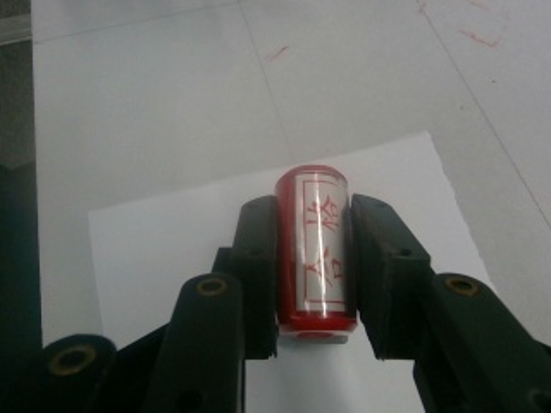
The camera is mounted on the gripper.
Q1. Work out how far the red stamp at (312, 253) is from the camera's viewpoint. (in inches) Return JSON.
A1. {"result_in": 3.4}

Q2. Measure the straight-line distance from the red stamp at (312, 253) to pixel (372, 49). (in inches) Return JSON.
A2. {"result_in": 5.4}

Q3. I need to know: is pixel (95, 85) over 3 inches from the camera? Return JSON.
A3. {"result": true}

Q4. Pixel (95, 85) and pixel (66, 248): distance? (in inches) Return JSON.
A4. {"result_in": 3.1}

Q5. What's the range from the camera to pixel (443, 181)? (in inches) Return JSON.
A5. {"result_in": 6.2}

